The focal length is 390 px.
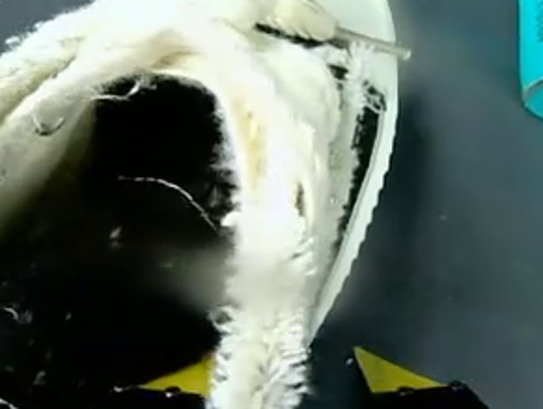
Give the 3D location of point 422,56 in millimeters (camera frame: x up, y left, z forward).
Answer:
(63, -63, 151)

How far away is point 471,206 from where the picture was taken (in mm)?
143

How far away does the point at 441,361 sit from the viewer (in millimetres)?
135

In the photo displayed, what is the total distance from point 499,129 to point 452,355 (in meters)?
0.097

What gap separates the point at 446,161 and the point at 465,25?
70mm

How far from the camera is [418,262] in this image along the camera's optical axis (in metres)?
0.139

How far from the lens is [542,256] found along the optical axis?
141mm

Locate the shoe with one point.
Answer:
[96, 219]

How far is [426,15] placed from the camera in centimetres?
15.4

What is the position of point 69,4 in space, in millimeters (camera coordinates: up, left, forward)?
(93, 95, 150)

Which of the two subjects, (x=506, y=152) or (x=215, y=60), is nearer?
(x=215, y=60)

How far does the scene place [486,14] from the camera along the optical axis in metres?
0.156

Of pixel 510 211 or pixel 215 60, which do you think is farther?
pixel 510 211

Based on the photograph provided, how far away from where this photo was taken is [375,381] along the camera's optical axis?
9.7cm

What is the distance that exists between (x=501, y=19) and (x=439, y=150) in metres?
0.085

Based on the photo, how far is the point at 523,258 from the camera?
0.141 meters

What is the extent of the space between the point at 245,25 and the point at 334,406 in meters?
0.129
